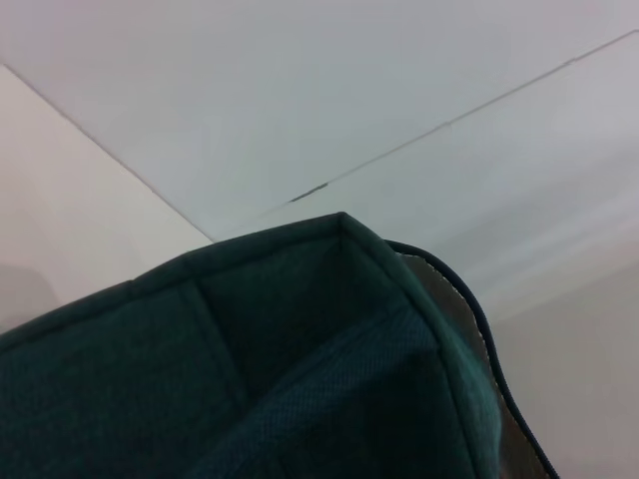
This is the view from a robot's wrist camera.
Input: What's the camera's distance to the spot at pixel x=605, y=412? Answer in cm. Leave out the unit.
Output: 158.6
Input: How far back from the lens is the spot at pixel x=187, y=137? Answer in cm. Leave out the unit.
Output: 51.3
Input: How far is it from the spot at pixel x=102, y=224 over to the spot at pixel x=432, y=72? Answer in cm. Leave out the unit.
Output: 31.9
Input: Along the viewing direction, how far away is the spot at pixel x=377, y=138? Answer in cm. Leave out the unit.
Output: 62.1
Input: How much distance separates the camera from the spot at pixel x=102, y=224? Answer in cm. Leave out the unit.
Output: 43.7
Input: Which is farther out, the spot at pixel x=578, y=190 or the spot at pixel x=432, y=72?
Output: spot at pixel x=578, y=190
